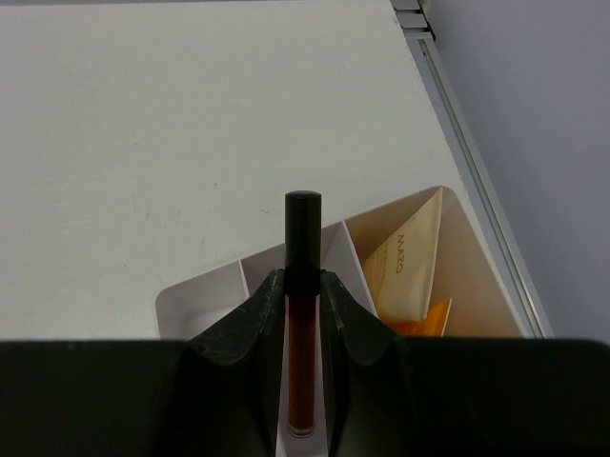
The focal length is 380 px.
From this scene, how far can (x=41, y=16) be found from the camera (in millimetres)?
341

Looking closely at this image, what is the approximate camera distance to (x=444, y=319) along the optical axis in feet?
0.510

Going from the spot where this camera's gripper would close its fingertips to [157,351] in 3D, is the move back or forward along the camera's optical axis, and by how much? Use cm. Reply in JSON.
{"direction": "back", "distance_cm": 11.5}

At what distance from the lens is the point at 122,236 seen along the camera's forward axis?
0.272m

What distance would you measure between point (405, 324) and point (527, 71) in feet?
0.946

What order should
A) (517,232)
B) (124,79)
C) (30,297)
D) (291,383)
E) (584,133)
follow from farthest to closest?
(517,232) → (124,79) → (584,133) → (30,297) → (291,383)

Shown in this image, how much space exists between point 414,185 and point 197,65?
0.732ft

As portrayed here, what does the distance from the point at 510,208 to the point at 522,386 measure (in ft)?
1.229

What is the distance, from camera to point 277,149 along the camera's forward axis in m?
0.317

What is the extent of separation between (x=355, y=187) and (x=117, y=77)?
8.97 inches

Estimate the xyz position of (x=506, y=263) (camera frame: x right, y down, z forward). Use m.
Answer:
(0.180, 0.032, 0.327)

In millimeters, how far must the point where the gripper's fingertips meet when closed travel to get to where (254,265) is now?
47

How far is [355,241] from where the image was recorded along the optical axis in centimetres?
18.4

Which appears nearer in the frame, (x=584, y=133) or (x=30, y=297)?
(x=30, y=297)

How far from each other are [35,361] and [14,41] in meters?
0.411

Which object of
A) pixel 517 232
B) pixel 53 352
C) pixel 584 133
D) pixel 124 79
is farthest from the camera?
pixel 517 232

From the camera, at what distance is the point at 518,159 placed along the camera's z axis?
0.346 meters

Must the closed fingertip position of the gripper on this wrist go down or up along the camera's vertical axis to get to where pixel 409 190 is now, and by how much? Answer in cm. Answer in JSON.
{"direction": "up", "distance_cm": 5.1}

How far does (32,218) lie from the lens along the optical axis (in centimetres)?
26.9

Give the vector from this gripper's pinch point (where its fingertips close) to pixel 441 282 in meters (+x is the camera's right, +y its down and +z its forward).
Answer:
(0.068, 0.006, 0.032)

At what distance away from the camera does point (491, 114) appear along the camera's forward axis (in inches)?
14.65

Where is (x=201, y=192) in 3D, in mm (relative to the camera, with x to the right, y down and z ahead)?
(-78, -27, 293)

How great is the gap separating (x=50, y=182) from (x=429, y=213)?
0.276 m

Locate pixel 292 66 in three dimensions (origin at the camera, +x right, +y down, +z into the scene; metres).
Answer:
(-0.009, -0.153, 0.356)

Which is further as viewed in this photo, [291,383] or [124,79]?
[124,79]

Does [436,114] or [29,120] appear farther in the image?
[436,114]

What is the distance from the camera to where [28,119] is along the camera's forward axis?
0.981ft
